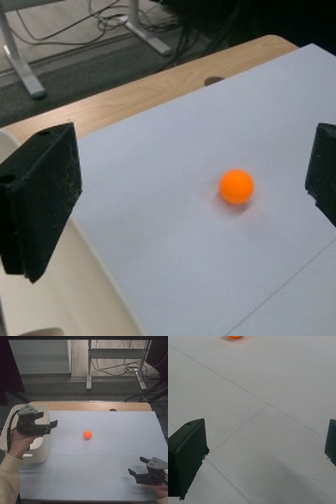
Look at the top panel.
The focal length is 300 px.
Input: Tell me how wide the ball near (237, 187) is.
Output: ~0.038 meters
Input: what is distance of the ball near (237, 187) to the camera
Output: ~0.341 meters
